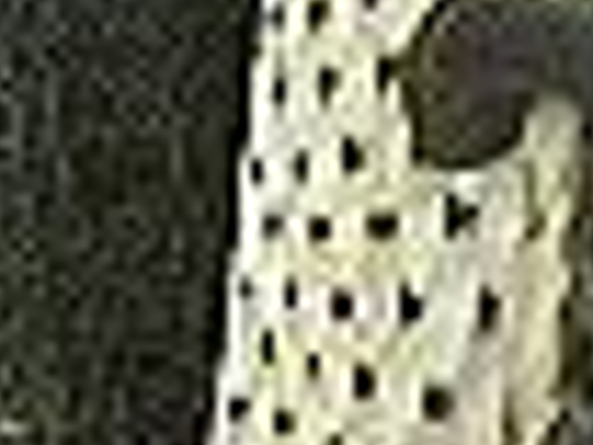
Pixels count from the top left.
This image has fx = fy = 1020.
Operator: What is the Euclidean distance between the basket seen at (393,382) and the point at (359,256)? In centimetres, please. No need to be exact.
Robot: 3 cm
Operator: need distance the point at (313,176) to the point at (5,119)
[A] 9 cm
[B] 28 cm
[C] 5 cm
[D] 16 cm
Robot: [A]
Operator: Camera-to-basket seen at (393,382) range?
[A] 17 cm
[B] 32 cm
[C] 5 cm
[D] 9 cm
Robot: [A]
